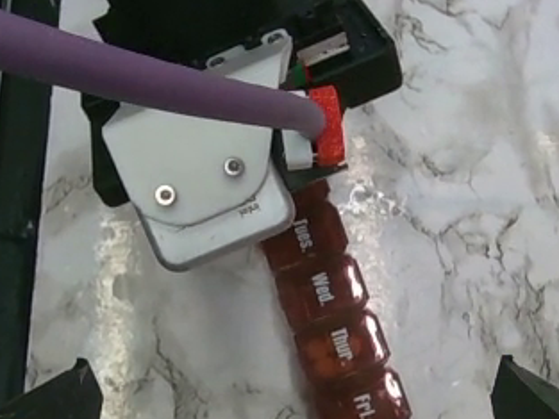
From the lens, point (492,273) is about 348 millimetres away.
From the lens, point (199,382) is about 329 millimetres away.
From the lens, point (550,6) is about 415 millimetres away.
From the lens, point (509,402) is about 133 millimetres away.
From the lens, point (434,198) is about 366 millimetres away.
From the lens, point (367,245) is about 356 millimetres away.
